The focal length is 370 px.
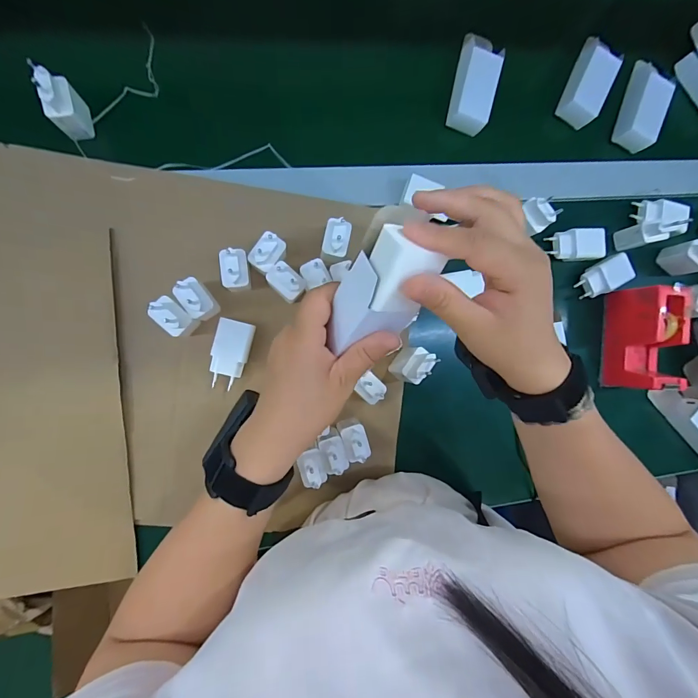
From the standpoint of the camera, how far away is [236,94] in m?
0.709

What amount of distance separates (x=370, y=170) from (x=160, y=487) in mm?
456

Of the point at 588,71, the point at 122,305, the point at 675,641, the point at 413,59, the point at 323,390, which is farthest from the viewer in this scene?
the point at 413,59

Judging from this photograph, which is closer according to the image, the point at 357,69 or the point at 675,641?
the point at 675,641

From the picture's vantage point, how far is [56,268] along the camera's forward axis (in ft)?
1.669

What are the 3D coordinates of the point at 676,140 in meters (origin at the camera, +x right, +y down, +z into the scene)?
(0.537, -0.342, 0.603)

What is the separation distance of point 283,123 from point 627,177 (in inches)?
25.40

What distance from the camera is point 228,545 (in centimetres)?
27.1

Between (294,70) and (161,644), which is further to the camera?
(294,70)

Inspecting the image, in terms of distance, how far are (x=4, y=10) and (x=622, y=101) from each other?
0.986 meters

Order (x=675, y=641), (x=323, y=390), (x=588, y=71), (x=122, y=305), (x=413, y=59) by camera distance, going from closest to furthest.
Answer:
(x=675, y=641)
(x=323, y=390)
(x=122, y=305)
(x=588, y=71)
(x=413, y=59)

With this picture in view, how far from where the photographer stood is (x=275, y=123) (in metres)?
0.751

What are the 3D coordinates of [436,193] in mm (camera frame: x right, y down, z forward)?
(51, -91, 215)

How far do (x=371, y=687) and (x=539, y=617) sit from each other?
0.259ft

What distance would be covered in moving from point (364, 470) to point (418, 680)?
305 millimetres

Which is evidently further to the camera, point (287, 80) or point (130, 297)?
point (287, 80)

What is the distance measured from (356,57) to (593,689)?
0.919 metres

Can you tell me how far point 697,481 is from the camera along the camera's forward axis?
813 mm

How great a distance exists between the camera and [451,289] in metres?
0.209

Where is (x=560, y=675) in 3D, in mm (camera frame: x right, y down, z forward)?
(83, 128, 144)

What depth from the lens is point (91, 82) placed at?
2.341ft

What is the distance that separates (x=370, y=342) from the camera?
0.245 meters

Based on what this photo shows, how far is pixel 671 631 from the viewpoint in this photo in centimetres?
16.0
